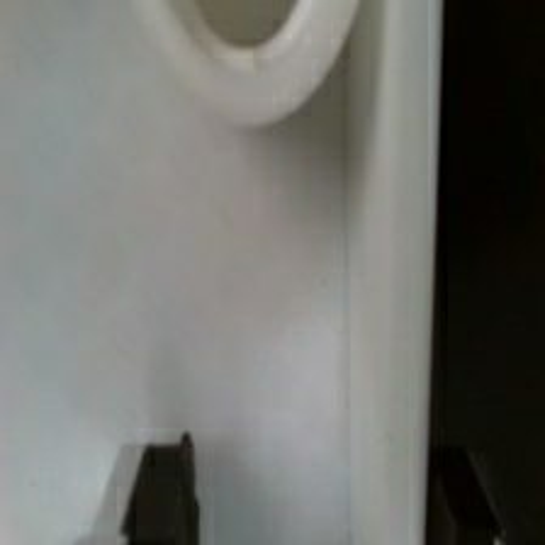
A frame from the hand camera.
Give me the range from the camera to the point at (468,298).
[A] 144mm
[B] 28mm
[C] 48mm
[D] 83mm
D
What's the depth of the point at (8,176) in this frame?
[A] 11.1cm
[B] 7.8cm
B
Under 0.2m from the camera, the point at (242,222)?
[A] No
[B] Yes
B
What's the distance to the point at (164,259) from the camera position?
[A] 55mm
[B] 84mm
B
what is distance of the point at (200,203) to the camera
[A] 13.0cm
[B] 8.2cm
B
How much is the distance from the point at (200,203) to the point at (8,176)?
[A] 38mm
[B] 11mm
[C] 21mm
A
